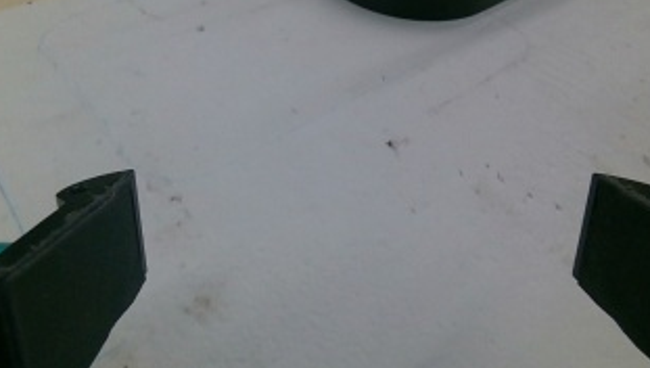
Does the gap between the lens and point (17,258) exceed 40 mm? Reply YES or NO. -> YES.
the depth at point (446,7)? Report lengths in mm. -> Roughly 325 mm.
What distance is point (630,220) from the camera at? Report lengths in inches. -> Roughly 3.3 in.
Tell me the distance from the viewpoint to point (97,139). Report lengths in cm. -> Roughly 22.7 cm.
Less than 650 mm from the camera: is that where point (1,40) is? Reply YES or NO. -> YES.
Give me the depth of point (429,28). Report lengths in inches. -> Roughly 12.8 in.
